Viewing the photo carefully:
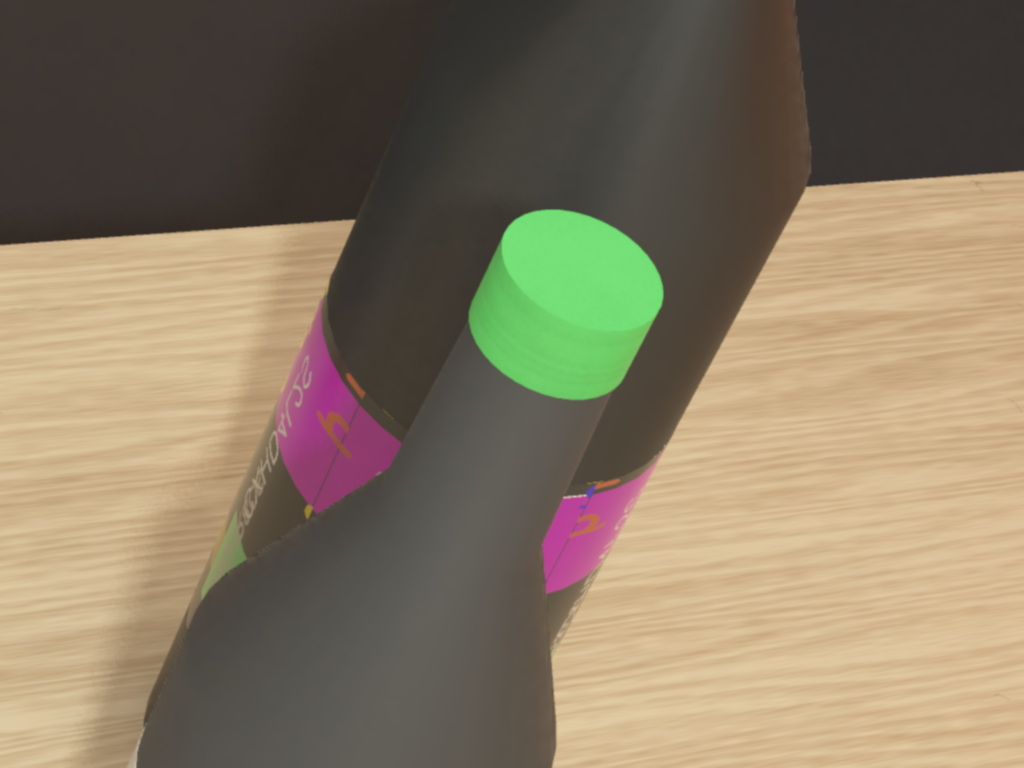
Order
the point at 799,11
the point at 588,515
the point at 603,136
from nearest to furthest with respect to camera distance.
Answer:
the point at 603,136
the point at 588,515
the point at 799,11

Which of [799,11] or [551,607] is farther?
[799,11]

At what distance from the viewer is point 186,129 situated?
4.972ft

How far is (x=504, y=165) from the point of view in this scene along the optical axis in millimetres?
739

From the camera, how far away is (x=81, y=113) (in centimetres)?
147.8

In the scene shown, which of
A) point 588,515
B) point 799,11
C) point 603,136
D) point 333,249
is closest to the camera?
point 603,136

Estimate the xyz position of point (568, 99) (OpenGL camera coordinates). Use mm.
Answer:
(12, 59, -733)

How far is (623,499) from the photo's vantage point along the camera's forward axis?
81.2 cm

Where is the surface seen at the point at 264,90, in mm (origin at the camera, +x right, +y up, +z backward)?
(-107, 127, -1519)

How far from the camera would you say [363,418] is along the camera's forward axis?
794 mm

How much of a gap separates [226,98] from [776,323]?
45.7 centimetres

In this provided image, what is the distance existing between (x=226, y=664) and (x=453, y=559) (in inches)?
2.14

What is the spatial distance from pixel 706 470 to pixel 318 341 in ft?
0.888

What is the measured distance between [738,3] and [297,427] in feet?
0.520

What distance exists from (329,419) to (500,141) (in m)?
0.096

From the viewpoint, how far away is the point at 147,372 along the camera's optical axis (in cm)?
100.1

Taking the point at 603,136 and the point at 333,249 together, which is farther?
the point at 333,249

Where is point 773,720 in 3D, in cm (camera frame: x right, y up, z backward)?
(7.4, -9.5, -98.9)

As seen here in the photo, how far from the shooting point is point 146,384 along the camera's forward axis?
997 millimetres

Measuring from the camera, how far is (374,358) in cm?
78.5

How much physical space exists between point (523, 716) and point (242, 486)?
0.208 meters

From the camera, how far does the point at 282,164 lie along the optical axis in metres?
1.562
